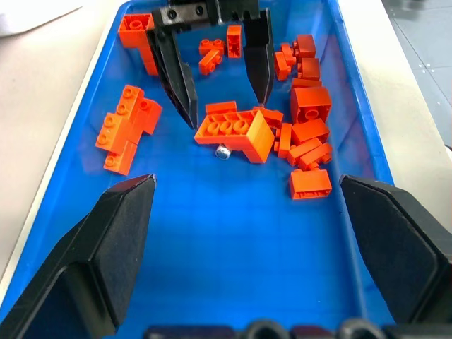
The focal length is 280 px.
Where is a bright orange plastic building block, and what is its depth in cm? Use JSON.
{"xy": [306, 185], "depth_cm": 22.1}
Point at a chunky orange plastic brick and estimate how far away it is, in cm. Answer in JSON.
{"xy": [314, 128], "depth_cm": 24.1}
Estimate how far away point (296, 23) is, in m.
0.31
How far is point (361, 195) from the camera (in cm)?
8.9
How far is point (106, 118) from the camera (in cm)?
23.3
